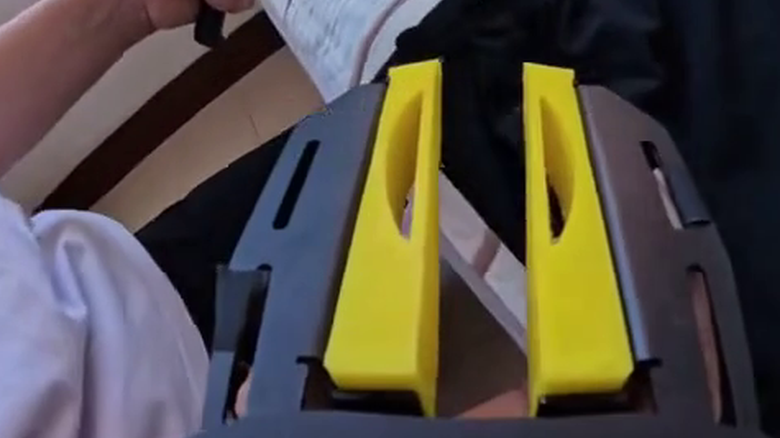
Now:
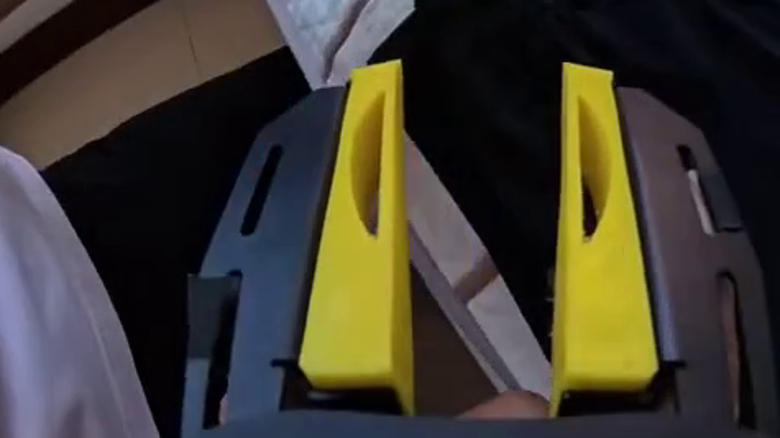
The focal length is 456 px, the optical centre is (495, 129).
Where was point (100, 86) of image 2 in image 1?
[180, 174]
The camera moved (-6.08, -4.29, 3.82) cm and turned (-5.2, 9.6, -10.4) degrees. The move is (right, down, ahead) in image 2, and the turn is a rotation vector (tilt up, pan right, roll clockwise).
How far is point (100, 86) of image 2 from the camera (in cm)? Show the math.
Same point in image 1: (180, 174)
Lens distortion: too large to triangulate
Depth ~ 114.6 cm
